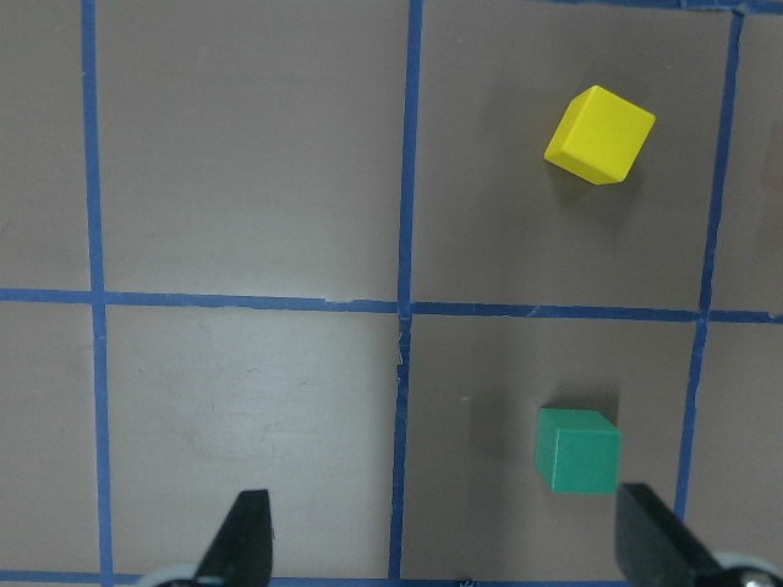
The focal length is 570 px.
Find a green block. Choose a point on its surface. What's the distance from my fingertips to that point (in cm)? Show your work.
Where the fingertips would meet: at (438, 499), depth ≈ 16.0 cm
Green block: at (576, 450), depth ≈ 42.0 cm
Ahead = object depth - fingertip depth = 42.0 - 16.0 = 26.0 cm
Right of the fingertips ≈ 12.2 cm
Down from the fingertips ≈ 5.7 cm
Total distance = √(ahead² + right² + down²) = √(26.0² + 12.2² + 5.7²) = 29.3 cm
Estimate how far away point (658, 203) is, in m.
0.447
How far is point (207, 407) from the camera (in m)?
0.459
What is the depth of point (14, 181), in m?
0.430
